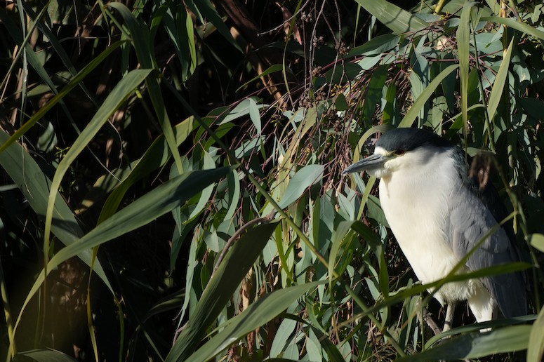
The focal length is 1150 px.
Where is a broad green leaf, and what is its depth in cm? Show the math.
Location: (132, 219)
Edges: (16, 323), (223, 167)
Apparent size = √((223 - 16)² + (323 - 167)²) = 259 px
Actual size ≈ 39.8 cm
Depth = focal length × actual size / apparent size = 1150 × 39.8 / 259 = 176.7 cm
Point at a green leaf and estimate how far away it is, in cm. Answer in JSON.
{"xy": [215, 347], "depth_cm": 179.3}
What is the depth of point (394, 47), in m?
2.43
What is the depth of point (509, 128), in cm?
234.4
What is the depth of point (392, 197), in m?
2.66
